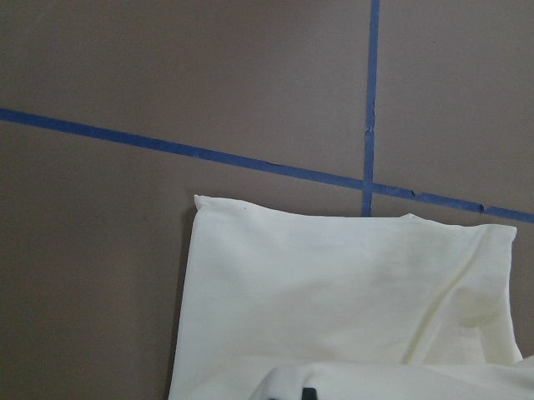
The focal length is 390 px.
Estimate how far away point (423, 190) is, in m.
0.39
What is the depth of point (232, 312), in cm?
32.1
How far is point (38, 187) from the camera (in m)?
0.32
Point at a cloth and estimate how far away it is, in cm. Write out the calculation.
Pixel: (286, 289)
Edges: (182, 297), (511, 327)
Apparent size = √((511 − 182)² + (327 − 297)²) = 330 px
Real size ≈ 30.9 cm
Depth = focal length × real size / apparent size = 390 × 30.9 / 330 = 36.5 cm
